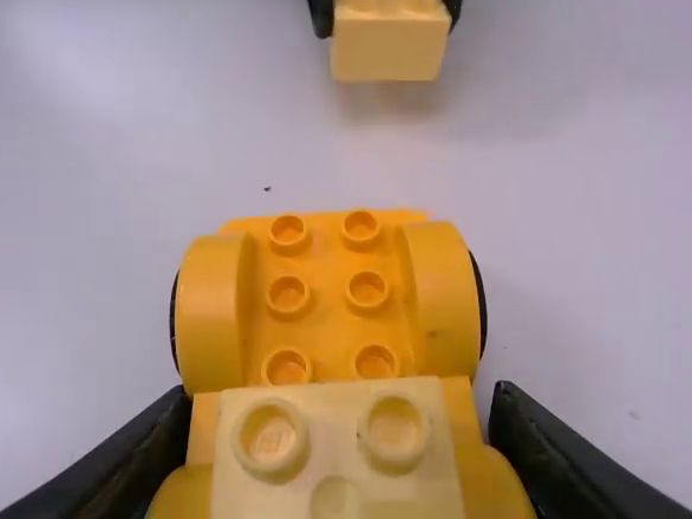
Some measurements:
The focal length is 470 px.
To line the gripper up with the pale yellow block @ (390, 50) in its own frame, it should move 1 cm right and 6 cm up.
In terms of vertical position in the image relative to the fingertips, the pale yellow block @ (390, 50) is further up.
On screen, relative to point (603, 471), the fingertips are higher.
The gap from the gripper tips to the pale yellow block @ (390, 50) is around 10 cm.
